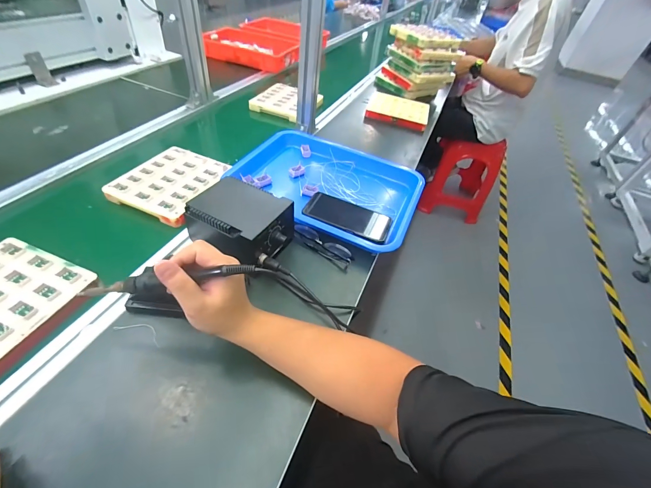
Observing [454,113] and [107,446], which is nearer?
[107,446]

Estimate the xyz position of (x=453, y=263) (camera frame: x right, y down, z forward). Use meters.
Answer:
(0.698, 0.106, 1.631)

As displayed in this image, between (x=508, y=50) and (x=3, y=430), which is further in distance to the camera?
(x=508, y=50)

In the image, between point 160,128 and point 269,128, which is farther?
point 269,128

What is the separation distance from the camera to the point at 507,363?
4.137 feet

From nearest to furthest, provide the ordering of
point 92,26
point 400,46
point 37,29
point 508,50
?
point 37,29
point 92,26
point 400,46
point 508,50

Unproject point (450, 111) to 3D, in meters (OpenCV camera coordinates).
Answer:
(0.659, -0.694, 1.588)

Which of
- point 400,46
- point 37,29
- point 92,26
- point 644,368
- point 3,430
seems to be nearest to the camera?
point 3,430

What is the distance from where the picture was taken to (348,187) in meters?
0.684

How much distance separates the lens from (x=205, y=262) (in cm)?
32.2

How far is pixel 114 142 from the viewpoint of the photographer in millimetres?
732

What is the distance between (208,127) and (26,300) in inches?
27.49

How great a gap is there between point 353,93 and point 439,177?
879mm

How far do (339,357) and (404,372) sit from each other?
8.0 centimetres

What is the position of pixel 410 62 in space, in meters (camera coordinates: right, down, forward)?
(0.297, -0.633, 1.054)

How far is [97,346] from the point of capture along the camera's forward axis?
1.287 feet

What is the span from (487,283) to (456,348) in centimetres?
37.5

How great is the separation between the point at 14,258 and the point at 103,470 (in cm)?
34.9

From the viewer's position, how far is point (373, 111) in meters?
0.951

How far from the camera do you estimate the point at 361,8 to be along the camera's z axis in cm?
199.5

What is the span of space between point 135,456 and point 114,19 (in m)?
1.169

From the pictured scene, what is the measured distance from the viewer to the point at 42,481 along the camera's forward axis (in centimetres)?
30.1

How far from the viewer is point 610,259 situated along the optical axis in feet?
6.359
